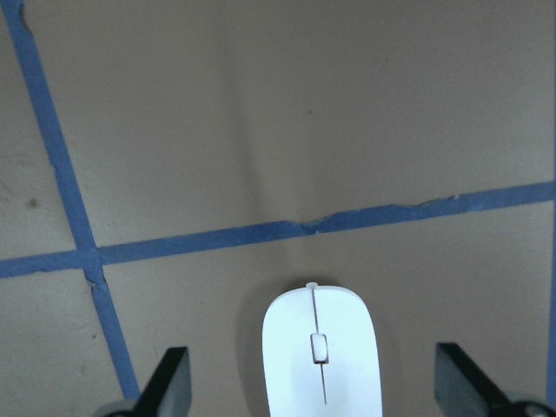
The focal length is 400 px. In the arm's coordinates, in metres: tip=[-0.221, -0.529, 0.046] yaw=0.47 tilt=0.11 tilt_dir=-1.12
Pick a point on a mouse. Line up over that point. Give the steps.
Mouse: at (321, 366)
Going straight down, the gripper lands at: (304, 310)
Error right in the picture ≈ 0.008 m
Error up in the picture ≈ -0.028 m
Picture right, in the arm's axes = (cos(yaw), sin(yaw)) = (cos(0.47), sin(0.47)) = (0.892, 0.453)
Picture up, in the arm's axes = (-sin(yaw), cos(yaw)) = (-0.453, 0.892)
Move = error right * picture right + error up * picture up = 0.008 * (0.892, 0.453) + (-0.028) * (-0.453, 0.892) = (0.020, -0.021) m
Goal = tip + move = (-0.221, -0.529) + (0.020, -0.021) = (-0.201, -0.550) m
Distance to move = sqrt(0.020^2 + (-0.021)^2) = 0.029 m
Lined up to begin with (within 0.02 m)? 0.029 >= 0.02, so no
